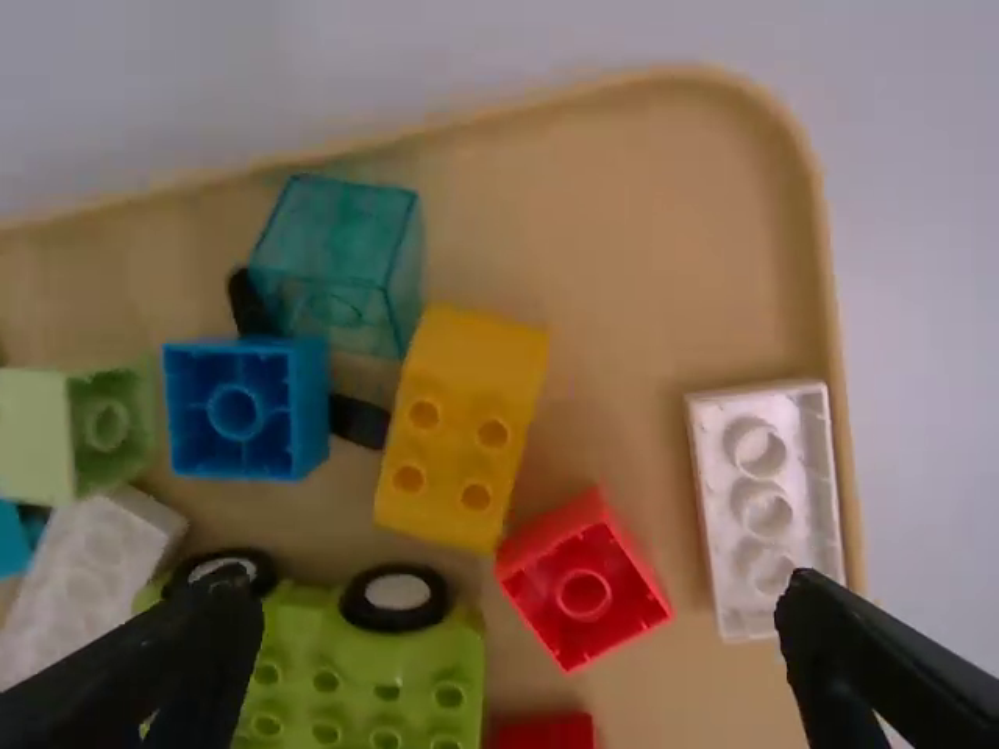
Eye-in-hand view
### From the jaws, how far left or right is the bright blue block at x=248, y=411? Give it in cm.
It comes to 6.4 cm left.

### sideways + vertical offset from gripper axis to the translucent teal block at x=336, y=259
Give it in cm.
The sideways and vertical offset from the gripper's axis to the translucent teal block at x=336, y=259 is 4.0 cm left and 3.7 cm up.

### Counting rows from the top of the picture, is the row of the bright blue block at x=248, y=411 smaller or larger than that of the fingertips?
The row number is smaller for the bright blue block at x=248, y=411.

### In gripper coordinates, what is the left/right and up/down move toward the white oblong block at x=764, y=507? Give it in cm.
In gripper coordinates, pointing the fingers straight at the white oblong block at x=764, y=507 calls for a shift of 6.2 cm right and 2.3 cm down.

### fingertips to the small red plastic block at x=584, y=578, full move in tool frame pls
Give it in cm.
You'd move 1.7 cm right, 3.6 cm down and 4.2 cm forward.

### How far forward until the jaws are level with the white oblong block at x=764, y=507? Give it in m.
Close to 0.052 m.

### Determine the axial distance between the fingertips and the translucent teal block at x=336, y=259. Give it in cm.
The translucent teal block at x=336, y=259 is 6.5 cm ahead.

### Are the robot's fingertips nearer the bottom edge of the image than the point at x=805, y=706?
No.

